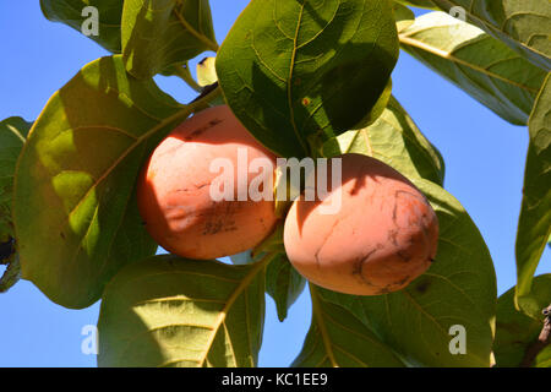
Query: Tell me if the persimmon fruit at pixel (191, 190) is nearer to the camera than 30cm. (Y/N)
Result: N
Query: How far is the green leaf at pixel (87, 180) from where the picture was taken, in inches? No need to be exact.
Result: 18in
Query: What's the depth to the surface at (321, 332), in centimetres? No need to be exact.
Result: 51cm
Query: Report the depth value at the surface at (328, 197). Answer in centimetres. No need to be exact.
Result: 42cm
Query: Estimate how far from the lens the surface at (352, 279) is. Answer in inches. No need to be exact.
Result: 17in
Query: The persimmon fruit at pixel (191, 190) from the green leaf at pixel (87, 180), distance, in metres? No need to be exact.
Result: 0.05m
